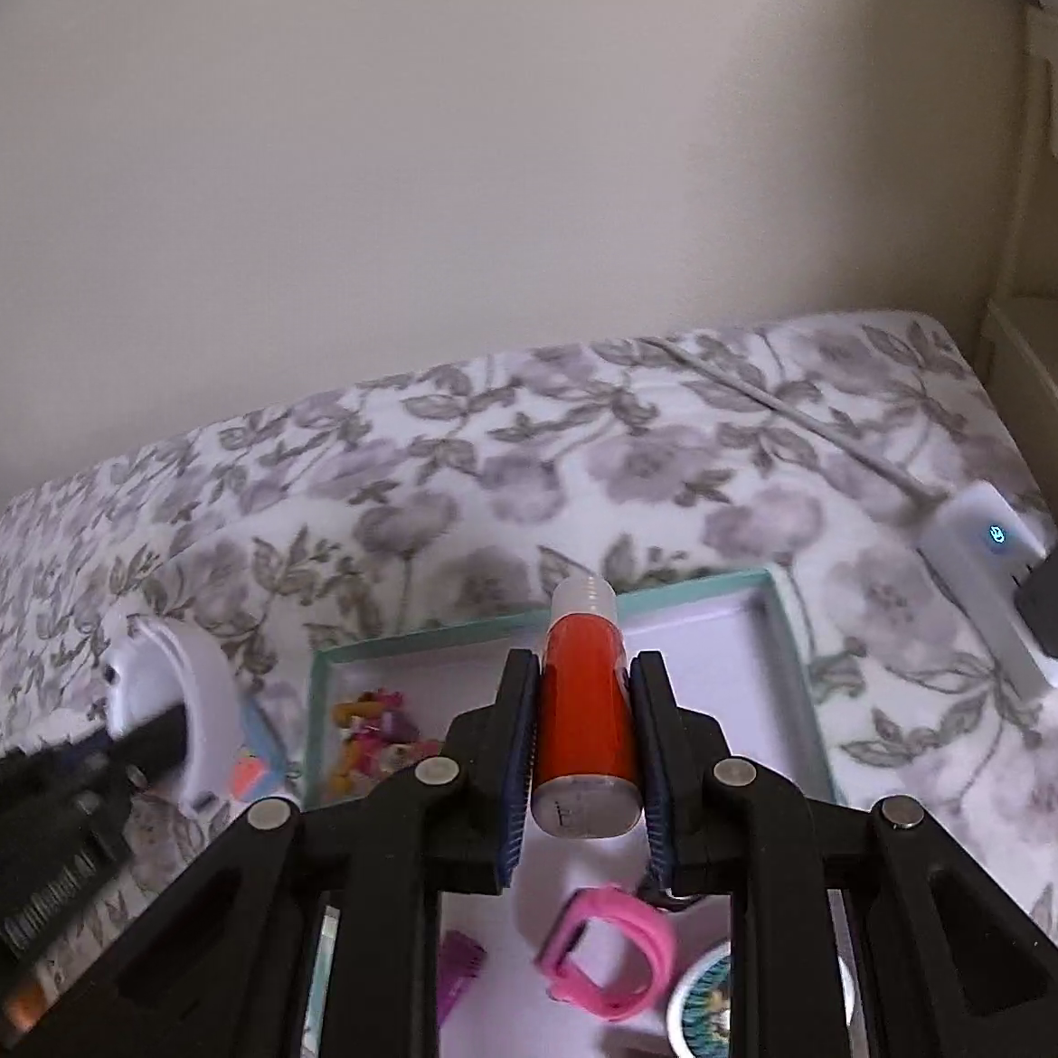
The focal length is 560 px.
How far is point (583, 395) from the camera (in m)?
0.37
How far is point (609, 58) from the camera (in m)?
0.27
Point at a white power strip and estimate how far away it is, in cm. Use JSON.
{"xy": [998, 571], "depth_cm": 21.4}
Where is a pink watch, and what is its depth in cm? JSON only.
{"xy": [609, 946], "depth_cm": 18.1}
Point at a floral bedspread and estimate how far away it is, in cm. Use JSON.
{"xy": [478, 462], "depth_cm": 35.7}
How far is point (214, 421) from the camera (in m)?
0.49
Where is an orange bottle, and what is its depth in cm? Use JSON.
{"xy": [587, 711], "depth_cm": 10.0}
